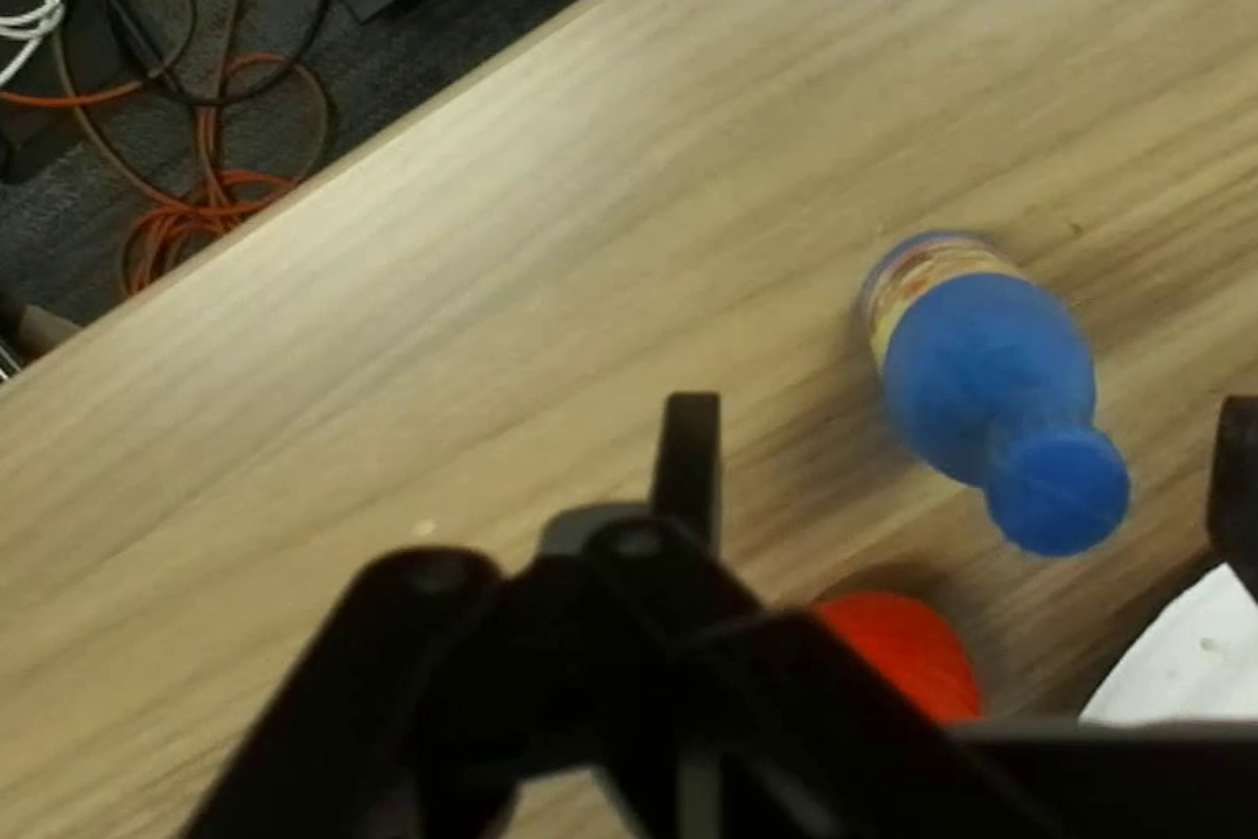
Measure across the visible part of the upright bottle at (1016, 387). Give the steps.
Real size ≈ 3.2 cm
Edge pixels: (893, 428), (1094, 363)
Size in the image = sqrt((1094 - 893)^2 + (428 - 363)^2) = 211 px
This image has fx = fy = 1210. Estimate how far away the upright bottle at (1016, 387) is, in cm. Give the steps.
Depth = focal length * real size / size in the image = 1210 * 3.2 / 211 = 18.4 cm
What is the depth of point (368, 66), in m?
1.309
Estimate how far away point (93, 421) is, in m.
0.261
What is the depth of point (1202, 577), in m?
0.243
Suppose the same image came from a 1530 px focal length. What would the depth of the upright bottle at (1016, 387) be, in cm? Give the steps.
Depth = focal length * real size / size in the image = 1530 * 3.2 / 211 = 23.2 cm
